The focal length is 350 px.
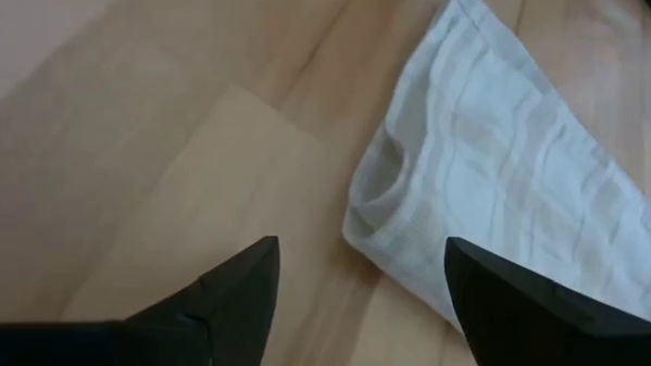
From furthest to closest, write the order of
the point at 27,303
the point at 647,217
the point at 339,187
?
the point at 647,217 > the point at 339,187 > the point at 27,303

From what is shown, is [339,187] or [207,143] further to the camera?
[339,187]

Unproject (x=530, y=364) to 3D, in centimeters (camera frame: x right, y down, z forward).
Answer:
(4.0, 3.5, 6.6)

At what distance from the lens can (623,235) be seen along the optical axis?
0.253 m

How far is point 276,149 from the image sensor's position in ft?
0.462

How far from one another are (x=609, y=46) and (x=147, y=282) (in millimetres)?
448

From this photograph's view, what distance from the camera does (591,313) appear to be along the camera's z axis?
0.061m

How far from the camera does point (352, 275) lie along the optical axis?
0.471ft

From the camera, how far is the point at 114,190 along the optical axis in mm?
110

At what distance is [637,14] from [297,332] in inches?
21.58

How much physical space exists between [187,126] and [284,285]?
6.7 cm

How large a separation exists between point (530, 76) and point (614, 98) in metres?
0.166

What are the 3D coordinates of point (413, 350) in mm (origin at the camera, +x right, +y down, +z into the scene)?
(38, 72, 149)

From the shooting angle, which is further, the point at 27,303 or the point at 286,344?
the point at 286,344

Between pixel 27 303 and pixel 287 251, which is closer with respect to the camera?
pixel 27 303

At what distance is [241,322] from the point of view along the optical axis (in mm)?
73

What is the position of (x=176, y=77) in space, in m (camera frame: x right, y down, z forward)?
(-0.053, -0.038, 0.128)

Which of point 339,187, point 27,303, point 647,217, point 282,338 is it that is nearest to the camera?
point 27,303

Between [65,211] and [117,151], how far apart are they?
0.075ft

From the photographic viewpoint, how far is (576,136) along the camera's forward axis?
24.6 centimetres

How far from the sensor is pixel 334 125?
157mm

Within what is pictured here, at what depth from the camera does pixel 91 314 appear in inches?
3.91

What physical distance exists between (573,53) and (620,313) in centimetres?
32.0
